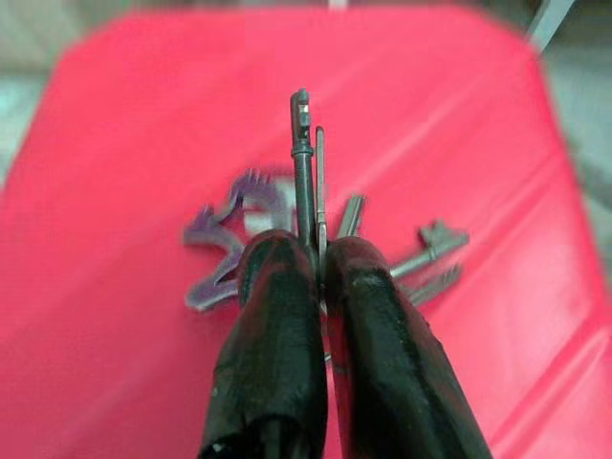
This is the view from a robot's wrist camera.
Input: Of point (9, 243) and point (77, 90), which is a longer way from the camera? Format: JSON
Output: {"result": "point (77, 90)"}
Input: Of point (564, 392) and point (42, 211), which is a longer way from the camera? Format: JSON
Output: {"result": "point (42, 211)"}
Input: Can you tell how far point (168, 148) is from the camera? Report lengths in centimetres. Format: JSON
Output: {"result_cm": 16.7}
Input: Tell me how far into the scene point (261, 195) sits, measured from the camera. Report lengths in centimetres. Format: JSON
Output: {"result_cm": 15.0}
Input: what is distance of point (497, 95) to the camera
Report lengths in centimetres. Format: JSON
Output: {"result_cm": 17.2}
Input: Distance between point (9, 243) and point (564, 392) please
Report lengths in centimetres. Format: JSON
Output: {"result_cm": 20.4}
Input: How far do you reckon point (168, 148) is from point (497, 95)? Report lengths in centimetres. Format: JSON
Output: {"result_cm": 14.7}
